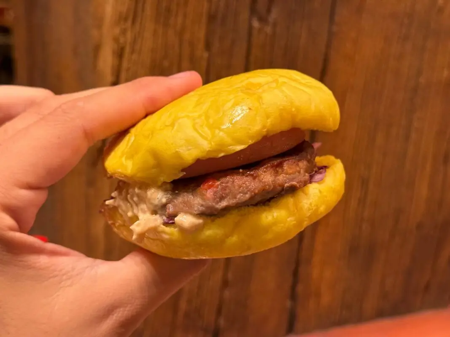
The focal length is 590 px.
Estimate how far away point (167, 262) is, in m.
0.215
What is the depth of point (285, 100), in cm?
19.3
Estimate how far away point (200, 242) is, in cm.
19.5
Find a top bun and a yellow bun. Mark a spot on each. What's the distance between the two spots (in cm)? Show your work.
Top bun: pixel (221, 123), depth ≈ 18.8 cm
Yellow bun: pixel (244, 222), depth ≈ 19.6 cm
Offset in the image plane ≈ 3.3 cm
Depth offset = 19.6 - 18.8 = 0.8 cm
Total distance = √(offset in the image plane² + depth offset²) = √(3.3² + 0.8²) = 3.4 cm
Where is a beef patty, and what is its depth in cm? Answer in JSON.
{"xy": [243, 183], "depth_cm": 19.9}
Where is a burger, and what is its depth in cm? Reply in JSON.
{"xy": [227, 168], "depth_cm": 20.6}
